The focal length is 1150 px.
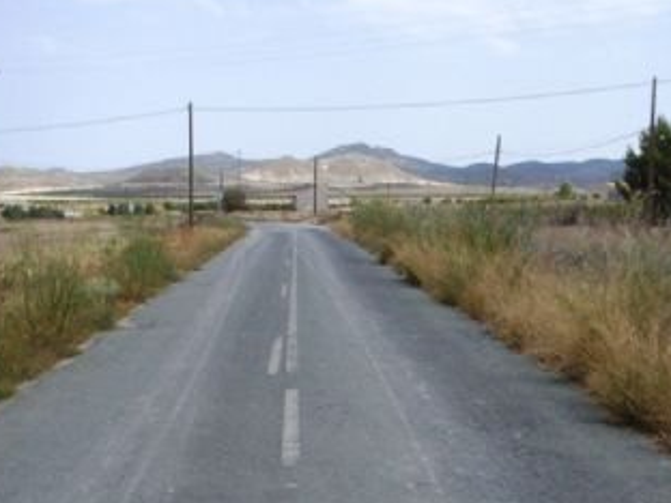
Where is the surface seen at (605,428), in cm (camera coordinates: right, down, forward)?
(231, 152, 974)

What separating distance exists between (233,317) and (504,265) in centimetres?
524

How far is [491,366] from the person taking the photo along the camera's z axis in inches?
527

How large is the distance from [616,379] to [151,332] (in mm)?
8609

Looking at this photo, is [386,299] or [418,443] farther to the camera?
[386,299]

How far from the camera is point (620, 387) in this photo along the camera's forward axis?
10314 millimetres

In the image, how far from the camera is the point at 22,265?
52.8ft

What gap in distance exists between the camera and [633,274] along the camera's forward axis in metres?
14.1

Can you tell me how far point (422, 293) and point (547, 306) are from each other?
9.09 meters

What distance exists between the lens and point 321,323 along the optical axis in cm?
1792

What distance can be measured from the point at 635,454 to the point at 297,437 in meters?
2.67

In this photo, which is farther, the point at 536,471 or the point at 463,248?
the point at 463,248

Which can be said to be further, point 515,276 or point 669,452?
point 515,276

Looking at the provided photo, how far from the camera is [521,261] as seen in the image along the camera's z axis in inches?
846

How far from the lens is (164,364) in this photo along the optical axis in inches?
537

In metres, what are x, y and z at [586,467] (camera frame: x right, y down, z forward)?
(1.83, 1.57, 8.27)

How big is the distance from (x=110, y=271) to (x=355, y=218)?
36257 mm

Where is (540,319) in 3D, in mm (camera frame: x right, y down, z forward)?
(2653, 879, 14773)

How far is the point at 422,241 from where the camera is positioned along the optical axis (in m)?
29.6

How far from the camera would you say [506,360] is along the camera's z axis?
45.9 feet

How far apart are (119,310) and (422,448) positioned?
12266mm
